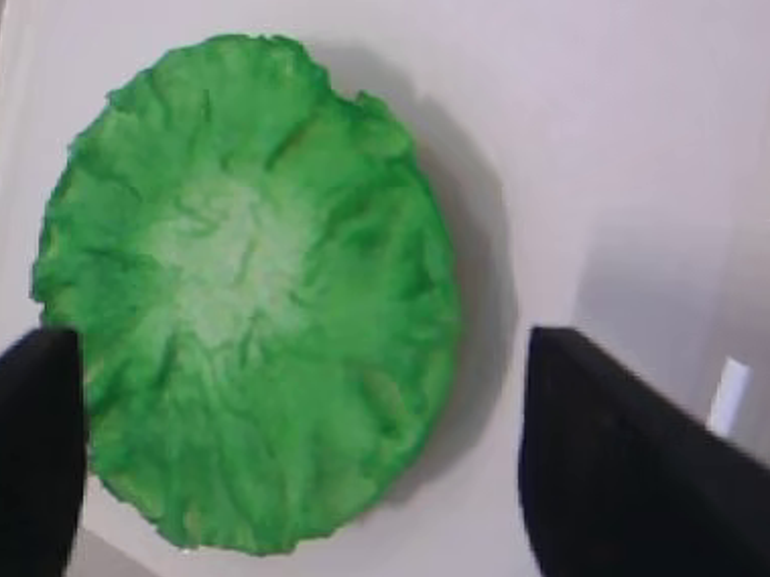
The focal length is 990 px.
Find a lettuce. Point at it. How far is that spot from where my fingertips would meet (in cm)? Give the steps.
Where the fingertips would meet: at (301, 391), depth ≈ 12.2 cm
Lettuce: at (248, 291), depth ≈ 22.5 cm
Forward = object depth - fingertip depth = 22.5 - 12.2 = 10.3 cm
Right of the fingertips ≈ -1.2 cm
Down from the fingertips ≈ -0.2 cm
Straight-line distance = √(forward² + right² + down²) = √(10.3² + (-1.2)² + (-0.2)²) = 10.4 cm
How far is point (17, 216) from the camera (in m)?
0.306
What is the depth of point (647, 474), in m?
0.085
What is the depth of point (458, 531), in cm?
22.9
